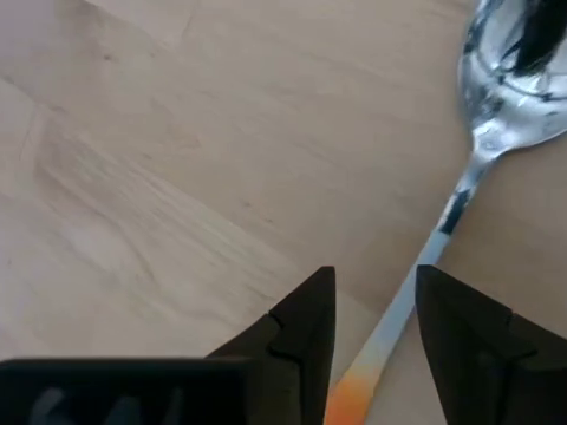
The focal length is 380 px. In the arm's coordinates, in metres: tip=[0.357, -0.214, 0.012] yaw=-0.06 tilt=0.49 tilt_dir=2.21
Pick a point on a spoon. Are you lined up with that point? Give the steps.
Spoon: at (477, 165)
Spot straight below the gripper: (384, 272)
Offset right in the image ≈ 0.028 m
Offset up in the image ≈ 0.033 m
Image right, in the arm's axes = (cos(yaw), sin(yaw)) = (cos(-0.06), sin(-0.06)) = (0.998, -0.060)
Image up, in the arm's axes = (-sin(yaw), cos(yaw)) = (0.060, 0.998)
Move = offset right × image right + offset up × image up = 0.028 × (0.998, -0.060) + 0.033 × (0.060, 0.998) = (0.030, 0.031) m
Target = tip + move = (0.357, -0.214) + (0.030, 0.031) = (0.387, -0.183) m
Length of the move = √(0.030² + 0.031²) = 0.043 m
Lined up (within 0.02 m)? 0.043 ≥ 0.02, so no
